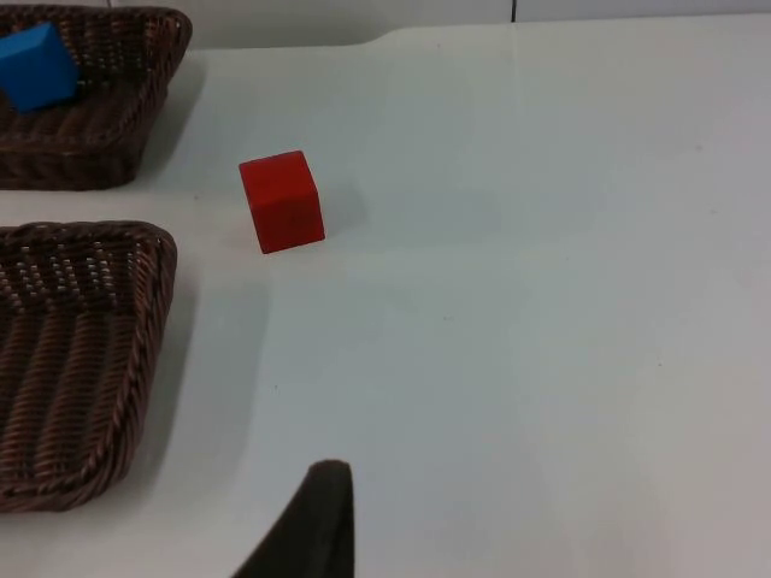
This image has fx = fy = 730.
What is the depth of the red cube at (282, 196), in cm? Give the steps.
Actual span ≈ 6.6 cm
Opposite edges: (272, 157), (295, 245)
Span in the image = sqrt((295 - 272)^2 + (245 - 157)^2) = 91 px
Depth = focal length * actual span / span in the image = 730 * 6.6 / 91 = 52.9 cm
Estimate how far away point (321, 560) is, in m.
0.082
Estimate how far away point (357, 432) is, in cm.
44.4
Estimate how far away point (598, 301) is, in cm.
49.9
